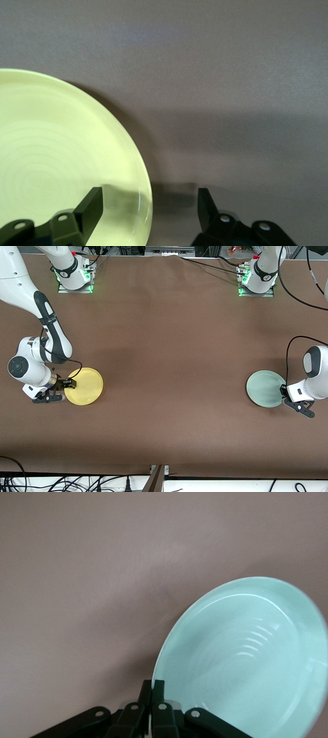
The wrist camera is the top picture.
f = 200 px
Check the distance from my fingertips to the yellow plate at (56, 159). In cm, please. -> Something like 8.0 centimeters.
